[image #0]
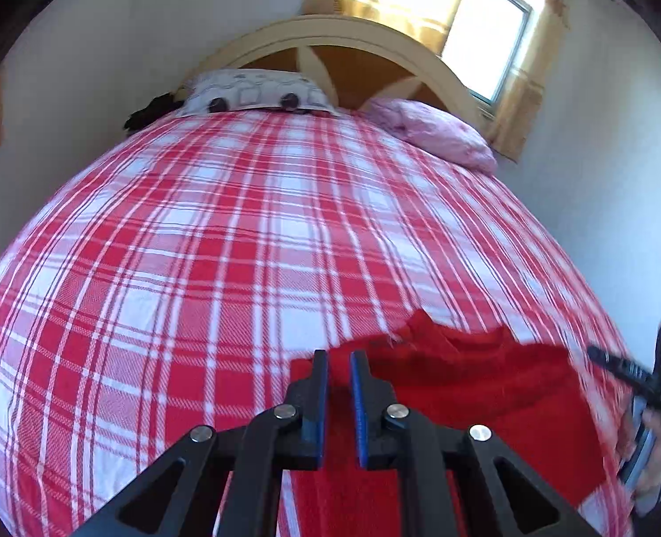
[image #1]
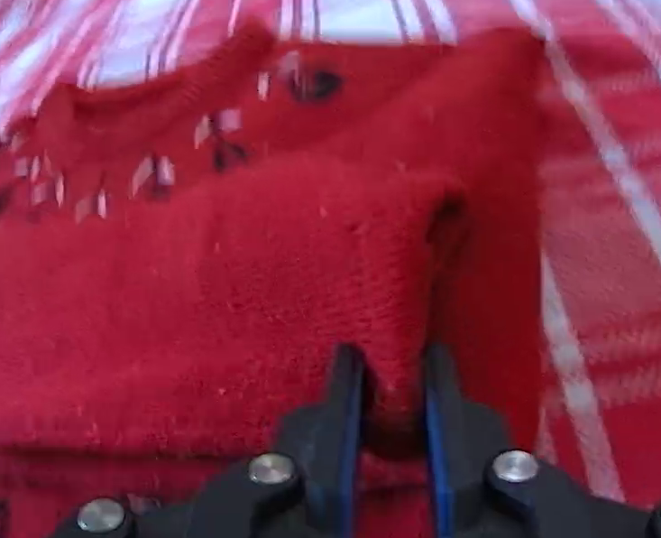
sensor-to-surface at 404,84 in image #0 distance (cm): 115.9
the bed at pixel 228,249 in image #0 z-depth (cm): 30.0
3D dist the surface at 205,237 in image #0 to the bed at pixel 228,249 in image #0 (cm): 3.8
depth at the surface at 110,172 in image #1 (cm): 26.4
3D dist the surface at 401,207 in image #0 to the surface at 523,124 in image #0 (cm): 150.1
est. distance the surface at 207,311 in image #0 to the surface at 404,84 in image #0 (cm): 146.1
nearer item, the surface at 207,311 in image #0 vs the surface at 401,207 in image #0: surface at 207,311 in image #0
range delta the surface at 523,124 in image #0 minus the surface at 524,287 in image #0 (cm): 77.6
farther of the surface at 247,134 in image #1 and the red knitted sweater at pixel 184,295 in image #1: surface at 247,134 in image #1
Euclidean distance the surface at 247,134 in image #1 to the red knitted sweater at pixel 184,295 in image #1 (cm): 10.1
